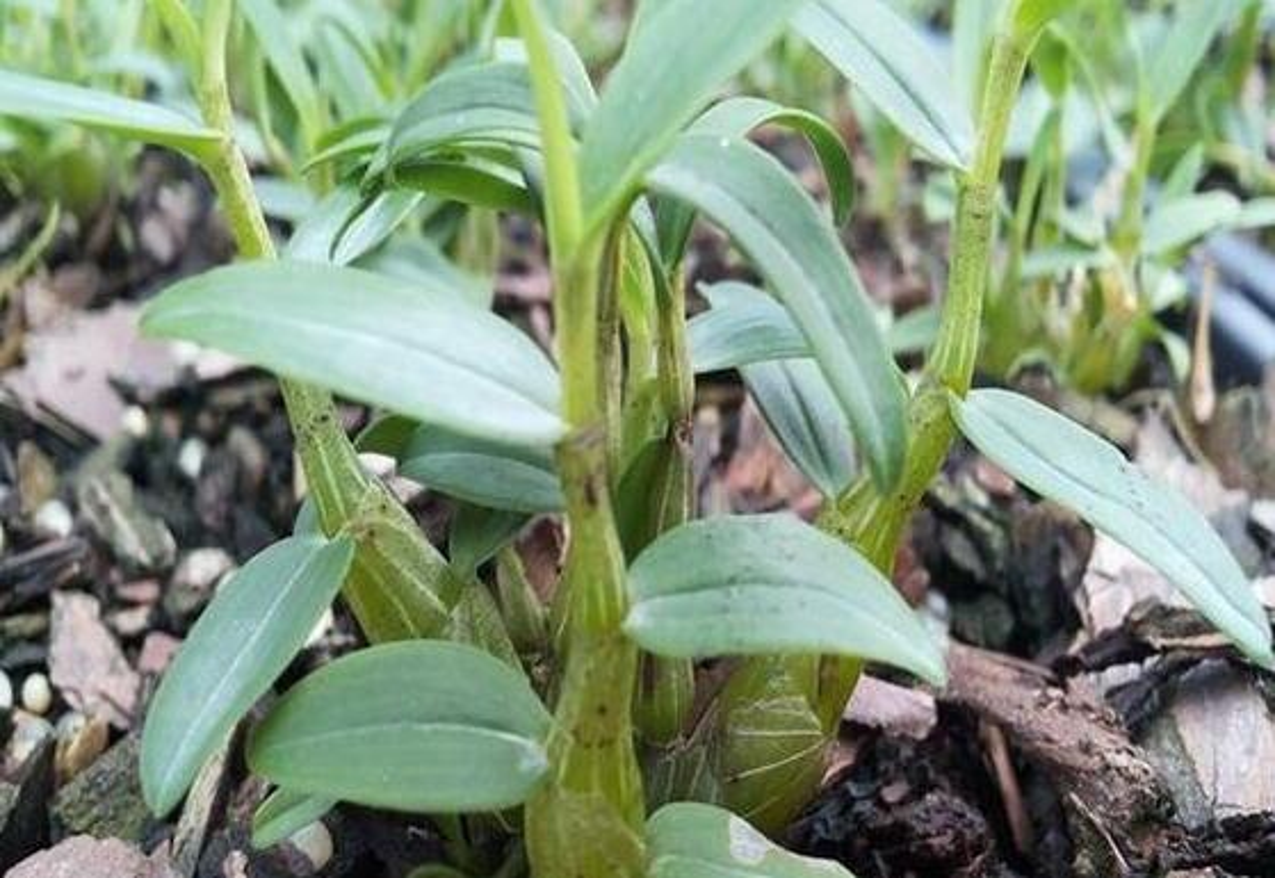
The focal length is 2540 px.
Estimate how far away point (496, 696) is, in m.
0.25
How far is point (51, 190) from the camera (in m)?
0.41
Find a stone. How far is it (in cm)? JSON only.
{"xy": [78, 744], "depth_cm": 31.4}
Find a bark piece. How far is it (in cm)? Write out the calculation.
Location: (106, 797)
Edges: (76, 833), (140, 742)
Size in the image = √((140 - 76)² + (833 - 742)²) = 111 px
Actual size ≈ 1.3 cm
Distance = focal length · actual size / size in the image = 2540 · 1.3 / 111 = 29.7 cm
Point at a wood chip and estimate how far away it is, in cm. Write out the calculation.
Location: (892, 710)
Edges: (851, 698), (936, 721)
Size in the image = √((936 - 851)² + (721 - 698)²) = 88 px
Actual size ≈ 1.0 cm
Distance = focal length · actual size / size in the image = 2540 · 1.0 / 88 = 28.9 cm
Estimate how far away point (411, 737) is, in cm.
24.7
